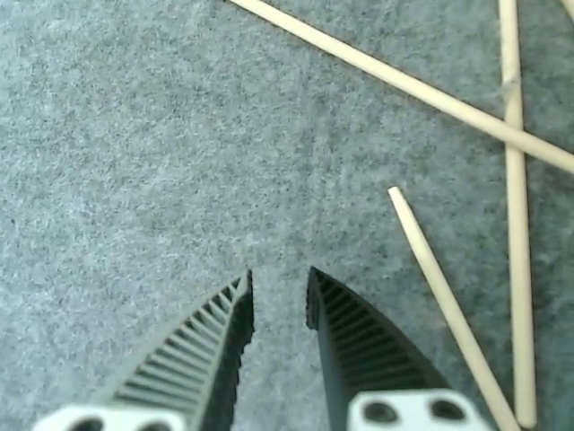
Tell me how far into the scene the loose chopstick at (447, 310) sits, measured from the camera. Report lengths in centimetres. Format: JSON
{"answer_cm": 14.1}
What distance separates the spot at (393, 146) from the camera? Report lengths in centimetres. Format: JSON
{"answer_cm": 15.6}
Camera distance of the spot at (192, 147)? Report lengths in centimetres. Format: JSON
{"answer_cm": 17.9}
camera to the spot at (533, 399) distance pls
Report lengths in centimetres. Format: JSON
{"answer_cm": 13.0}
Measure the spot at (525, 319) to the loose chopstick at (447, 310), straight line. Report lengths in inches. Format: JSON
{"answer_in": 0.9}
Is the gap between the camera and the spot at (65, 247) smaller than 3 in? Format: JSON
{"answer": false}
